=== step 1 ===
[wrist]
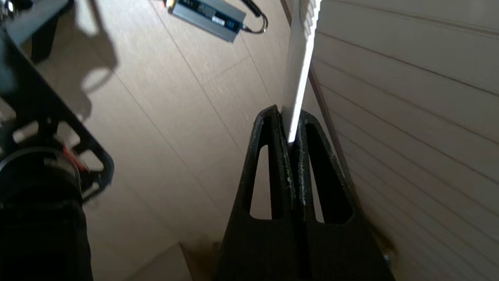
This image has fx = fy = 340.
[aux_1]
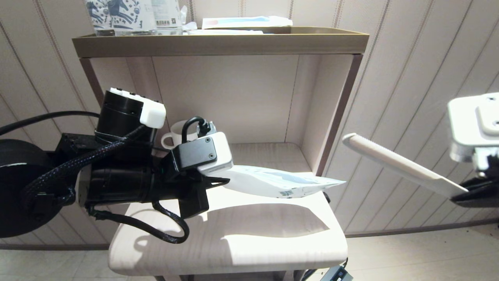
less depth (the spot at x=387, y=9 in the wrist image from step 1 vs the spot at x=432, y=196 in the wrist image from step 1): the spot at x=387, y=9 in the wrist image from step 1
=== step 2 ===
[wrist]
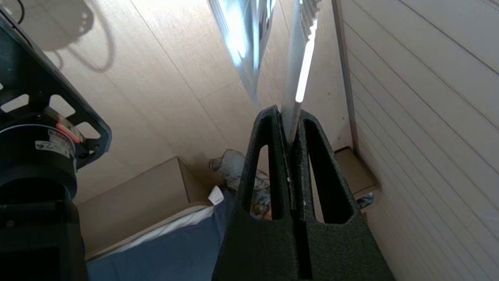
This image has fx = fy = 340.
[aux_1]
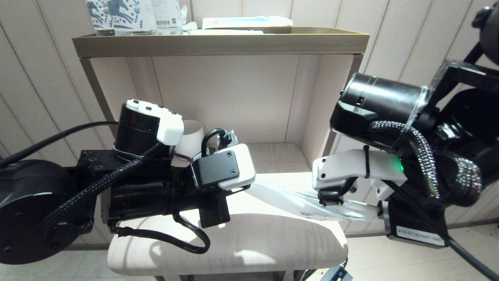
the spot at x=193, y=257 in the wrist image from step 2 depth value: 45.0 in
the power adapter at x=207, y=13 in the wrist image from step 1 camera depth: 40.0 in
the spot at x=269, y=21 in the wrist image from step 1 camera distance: 44.6 in
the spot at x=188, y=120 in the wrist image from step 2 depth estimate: 52.2 in
